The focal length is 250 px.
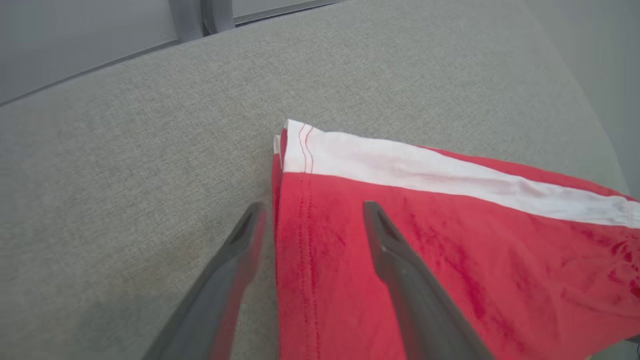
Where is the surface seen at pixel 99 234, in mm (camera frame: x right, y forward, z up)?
(-117, 129, -32)

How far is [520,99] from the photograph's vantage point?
316mm

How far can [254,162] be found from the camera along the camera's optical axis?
16.7 cm

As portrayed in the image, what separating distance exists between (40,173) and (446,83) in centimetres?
33.6

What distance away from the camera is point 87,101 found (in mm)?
148

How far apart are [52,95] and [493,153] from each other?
369 millimetres

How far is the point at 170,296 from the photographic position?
130mm

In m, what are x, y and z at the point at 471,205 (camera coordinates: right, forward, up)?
(0.123, 0.196, -0.025)

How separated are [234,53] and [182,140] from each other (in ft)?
0.268

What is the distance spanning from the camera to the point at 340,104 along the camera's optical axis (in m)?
0.206

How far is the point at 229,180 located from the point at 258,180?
0.70 inches

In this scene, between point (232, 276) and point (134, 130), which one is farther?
point (134, 130)

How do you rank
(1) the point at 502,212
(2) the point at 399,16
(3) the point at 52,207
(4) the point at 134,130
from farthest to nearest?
(2) the point at 399,16 > (1) the point at 502,212 > (4) the point at 134,130 > (3) the point at 52,207

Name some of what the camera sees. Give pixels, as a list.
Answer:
- red hem [300, 239]

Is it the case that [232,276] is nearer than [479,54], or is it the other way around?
[232,276]

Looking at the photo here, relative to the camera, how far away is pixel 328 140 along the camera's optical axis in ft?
0.573

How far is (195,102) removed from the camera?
168 millimetres

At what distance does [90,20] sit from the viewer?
0.326 meters
